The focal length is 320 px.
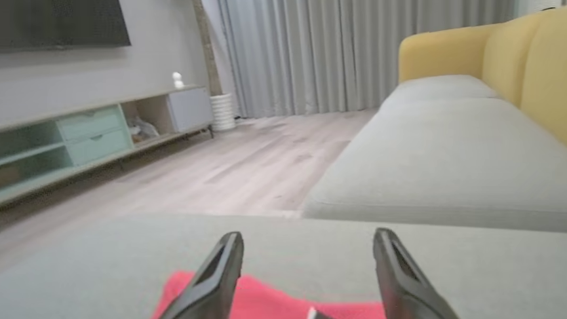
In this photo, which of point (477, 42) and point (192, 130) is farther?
point (192, 130)

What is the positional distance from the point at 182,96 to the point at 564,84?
8.698 ft

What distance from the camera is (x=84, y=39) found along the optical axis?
2.46 m

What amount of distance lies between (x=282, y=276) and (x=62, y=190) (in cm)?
247.8

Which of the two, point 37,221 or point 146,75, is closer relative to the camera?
point 37,221

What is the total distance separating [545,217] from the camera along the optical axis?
453mm

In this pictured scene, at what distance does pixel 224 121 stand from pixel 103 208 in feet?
6.44

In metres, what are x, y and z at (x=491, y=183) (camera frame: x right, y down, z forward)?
(0.353, 0.039, 0.527)

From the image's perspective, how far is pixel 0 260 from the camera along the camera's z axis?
1344 millimetres

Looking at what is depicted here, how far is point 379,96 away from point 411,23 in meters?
0.74

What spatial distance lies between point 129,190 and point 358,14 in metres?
2.83

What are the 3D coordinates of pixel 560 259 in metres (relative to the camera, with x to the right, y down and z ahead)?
(0.268, 0.094, 0.280)

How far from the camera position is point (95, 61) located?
2.60 meters

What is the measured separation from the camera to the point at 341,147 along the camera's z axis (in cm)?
227.7

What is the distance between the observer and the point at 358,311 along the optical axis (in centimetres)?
21.4

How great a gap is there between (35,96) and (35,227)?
0.94 meters

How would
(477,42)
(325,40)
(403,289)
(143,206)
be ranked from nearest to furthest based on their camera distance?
(403,289) → (143,206) → (477,42) → (325,40)

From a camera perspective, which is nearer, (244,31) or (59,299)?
(59,299)

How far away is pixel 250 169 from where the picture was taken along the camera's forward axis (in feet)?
6.86

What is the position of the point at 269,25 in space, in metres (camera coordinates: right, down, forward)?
(-0.152, -1.479, 3.940)

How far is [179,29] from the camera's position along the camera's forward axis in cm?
343.2

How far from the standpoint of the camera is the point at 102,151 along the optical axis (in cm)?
221.9

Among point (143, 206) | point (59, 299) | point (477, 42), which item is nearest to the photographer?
point (59, 299)
